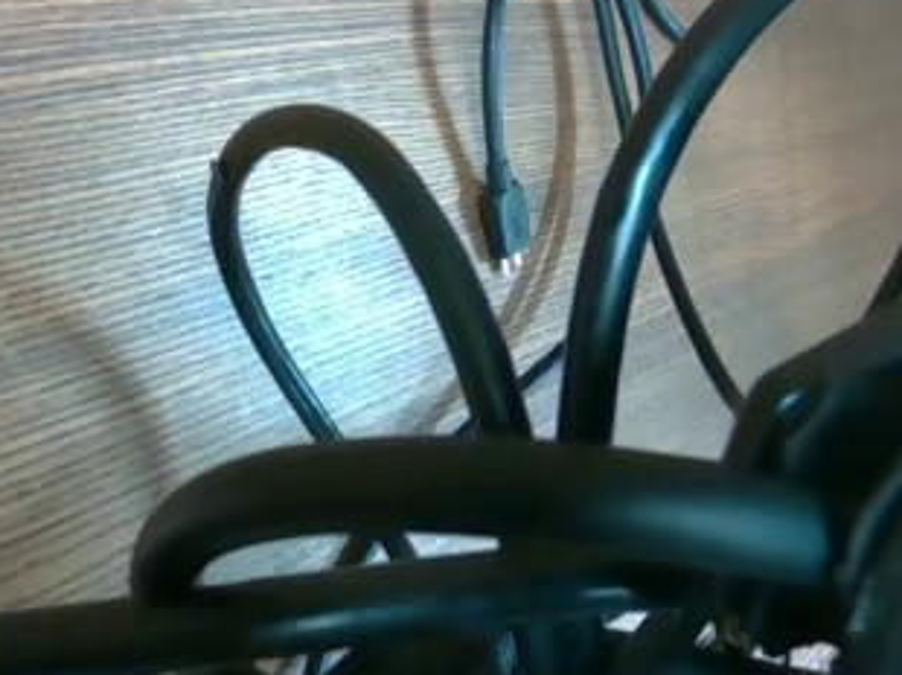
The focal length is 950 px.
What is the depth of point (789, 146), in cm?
46.0
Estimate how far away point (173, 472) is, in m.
0.21
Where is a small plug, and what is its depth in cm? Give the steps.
Position in the image: (501, 199)
Endpoints: (504, 164), (504, 272)
Apparent size = 272 - 164 = 108 px
Physical size ≈ 3.3 cm
Depth = focal length * physical size / apparent size = 950 * 3.3 / 108 = 29.0 cm
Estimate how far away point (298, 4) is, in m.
0.24
